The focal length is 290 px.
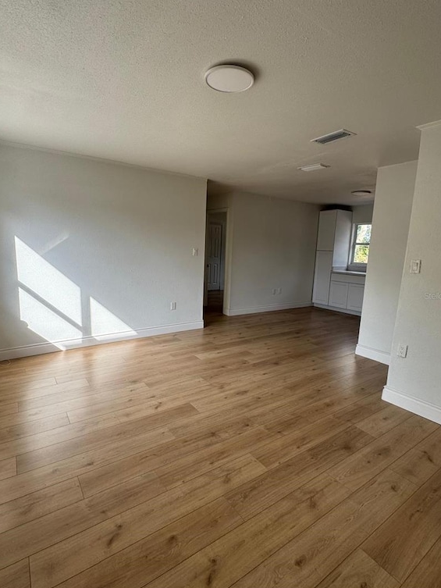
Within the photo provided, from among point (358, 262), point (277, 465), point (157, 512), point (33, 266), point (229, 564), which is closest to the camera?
point (229, 564)

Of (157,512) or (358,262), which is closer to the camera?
(157,512)

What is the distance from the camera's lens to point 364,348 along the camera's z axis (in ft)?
13.0

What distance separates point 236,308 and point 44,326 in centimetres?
344

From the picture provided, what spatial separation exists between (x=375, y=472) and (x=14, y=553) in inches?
77.7

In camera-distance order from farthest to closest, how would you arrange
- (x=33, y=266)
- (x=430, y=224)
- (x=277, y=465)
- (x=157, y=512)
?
1. (x=33, y=266)
2. (x=430, y=224)
3. (x=277, y=465)
4. (x=157, y=512)

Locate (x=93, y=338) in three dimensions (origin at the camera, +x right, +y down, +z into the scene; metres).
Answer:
(-1.71, 0.60, 3.91)

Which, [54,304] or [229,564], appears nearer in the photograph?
[229,564]

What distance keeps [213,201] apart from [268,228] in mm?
1257

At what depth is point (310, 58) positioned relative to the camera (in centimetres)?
160

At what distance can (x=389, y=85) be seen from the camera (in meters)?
1.83

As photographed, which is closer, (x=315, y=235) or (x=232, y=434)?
(x=232, y=434)

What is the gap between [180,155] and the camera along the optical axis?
135 inches

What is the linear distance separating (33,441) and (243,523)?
152 centimetres

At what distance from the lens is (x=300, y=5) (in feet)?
4.18

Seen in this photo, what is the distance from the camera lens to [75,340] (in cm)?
378

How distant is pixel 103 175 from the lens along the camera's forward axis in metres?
3.70

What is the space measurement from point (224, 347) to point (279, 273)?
2923mm

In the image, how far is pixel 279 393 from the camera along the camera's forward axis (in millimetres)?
2811

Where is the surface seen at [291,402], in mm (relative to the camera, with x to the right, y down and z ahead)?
(640, 982, 2662)

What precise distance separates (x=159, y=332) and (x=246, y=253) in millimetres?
2437

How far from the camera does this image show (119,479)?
1.71 meters

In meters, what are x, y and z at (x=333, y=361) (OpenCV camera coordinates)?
(1.41, 0.85, 3.69)
